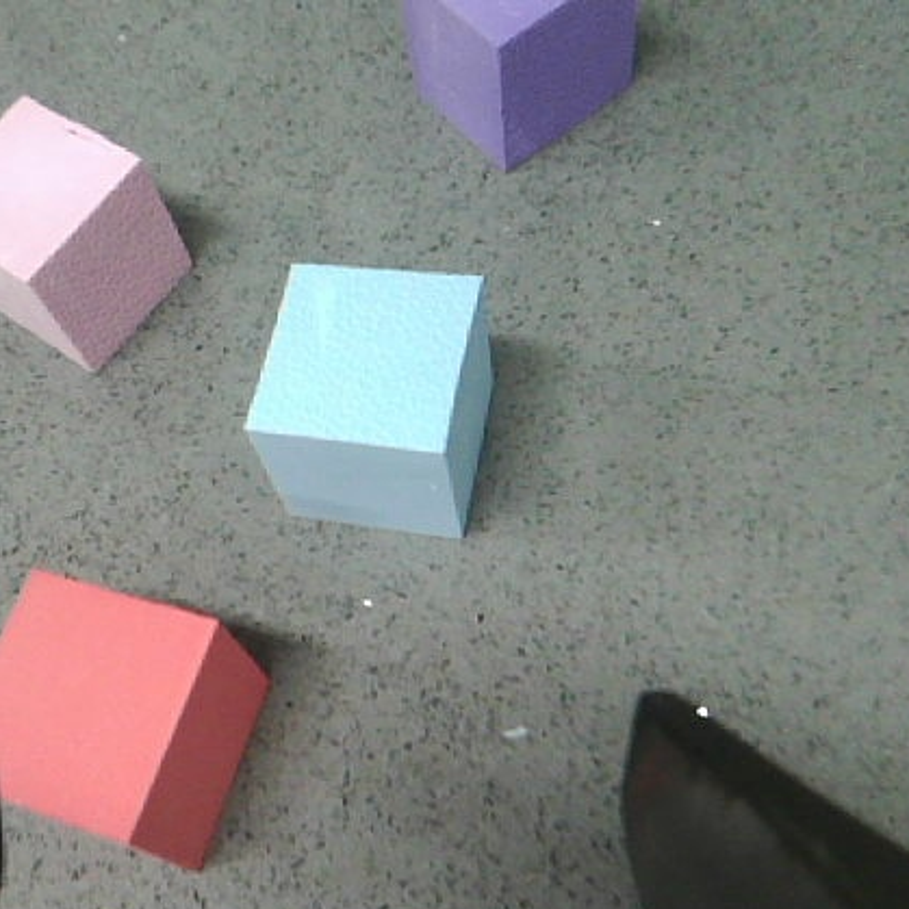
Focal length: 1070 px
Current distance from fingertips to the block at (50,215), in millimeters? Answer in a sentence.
From the end effector fingertips to the block at (50,215) it is 291 mm.

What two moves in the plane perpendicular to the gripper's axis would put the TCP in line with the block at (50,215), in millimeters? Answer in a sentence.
In the gripper's frame, pointing the fingers straight at the block at (50,215) calls for a shift of 90 mm to the left and 32 mm up.

